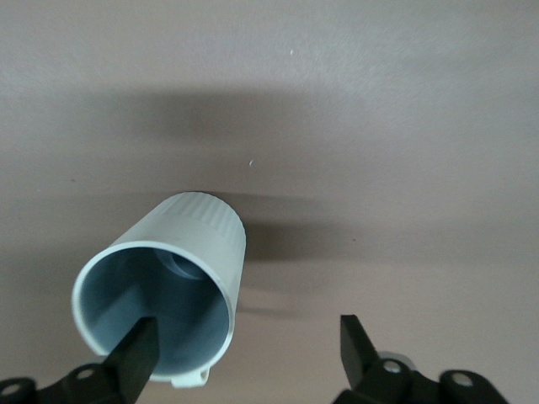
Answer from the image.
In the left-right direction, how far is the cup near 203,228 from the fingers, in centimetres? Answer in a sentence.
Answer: The left-right offset of the cup near 203,228 with respect to the end effector is 2.7 cm to the left.
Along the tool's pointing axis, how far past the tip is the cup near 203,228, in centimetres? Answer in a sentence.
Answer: The cup near 203,228 lies ahead of the gripper tips, along the gripper axis, by 2.6 cm.
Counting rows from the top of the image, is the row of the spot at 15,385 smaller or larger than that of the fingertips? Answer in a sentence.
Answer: The row number is larger for the spot at 15,385.
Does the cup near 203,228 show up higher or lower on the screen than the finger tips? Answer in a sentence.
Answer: The cup near 203,228 is higher in the photo.
